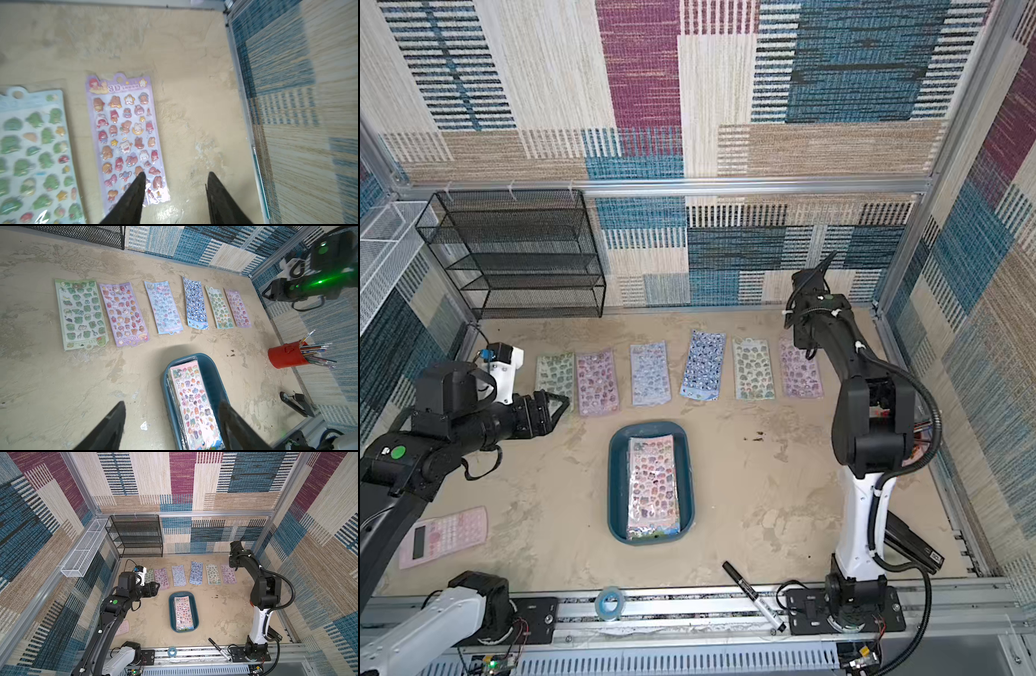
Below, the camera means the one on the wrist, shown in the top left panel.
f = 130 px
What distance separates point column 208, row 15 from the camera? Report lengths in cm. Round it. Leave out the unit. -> 27
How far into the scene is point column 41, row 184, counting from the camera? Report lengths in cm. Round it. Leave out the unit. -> 16
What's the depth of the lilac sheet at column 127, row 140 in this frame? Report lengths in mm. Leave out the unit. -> 198
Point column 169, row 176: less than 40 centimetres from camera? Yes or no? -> Yes
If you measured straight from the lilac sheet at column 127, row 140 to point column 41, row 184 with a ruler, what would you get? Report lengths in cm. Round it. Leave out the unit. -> 11
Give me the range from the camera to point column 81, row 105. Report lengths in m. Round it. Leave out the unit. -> 0.18
